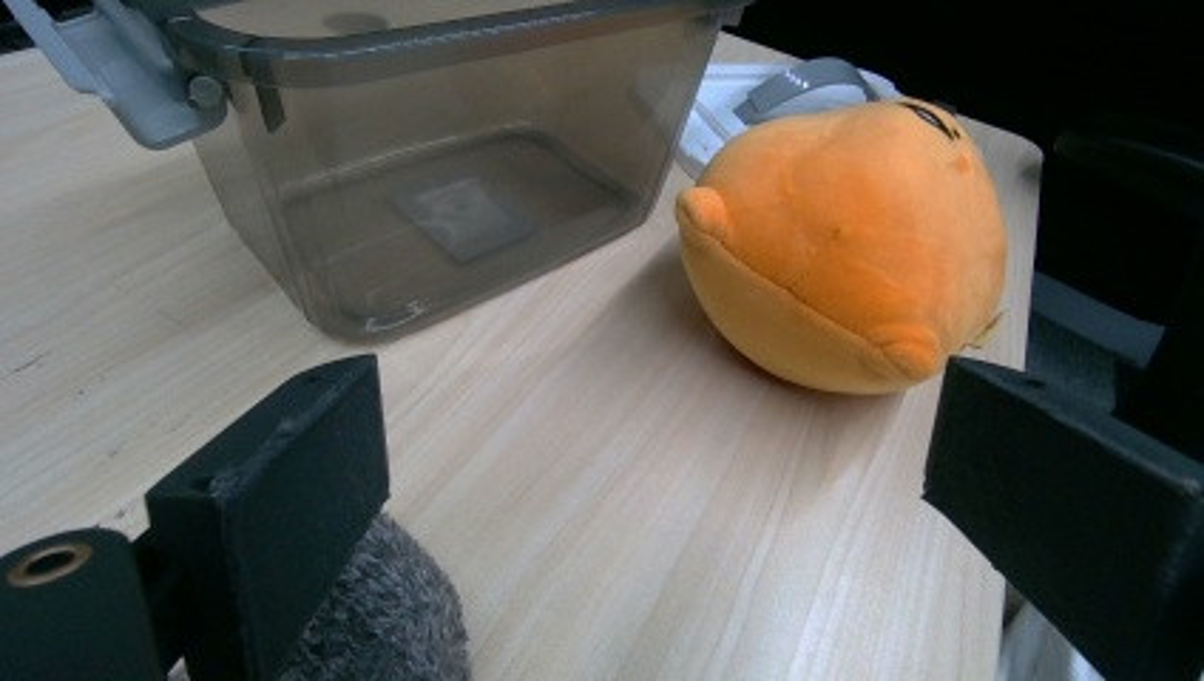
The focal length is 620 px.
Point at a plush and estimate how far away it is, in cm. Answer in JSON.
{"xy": [841, 231], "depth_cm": 21.4}
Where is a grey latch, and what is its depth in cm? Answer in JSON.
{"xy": [103, 49], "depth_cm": 16.9}
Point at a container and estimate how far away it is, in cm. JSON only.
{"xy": [435, 151], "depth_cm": 20.9}
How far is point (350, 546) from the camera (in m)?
0.085
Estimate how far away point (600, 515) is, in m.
0.218
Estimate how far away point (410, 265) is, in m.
0.238
